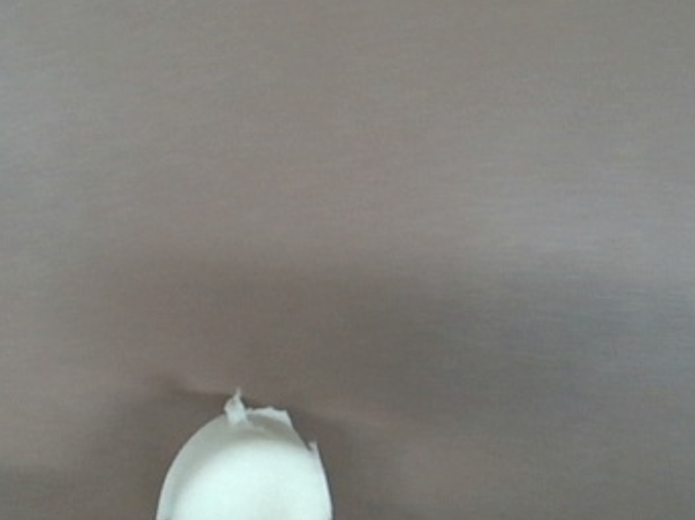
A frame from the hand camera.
farther from camera (pixel (326, 220) vs the bun at (244, 510)) ... Pixel (326, 220).
Distance (the bun at (244, 510), pixel (326, 220)) ... 6.7 cm.
depth to pixel (13, 145) ... 16.4 cm.
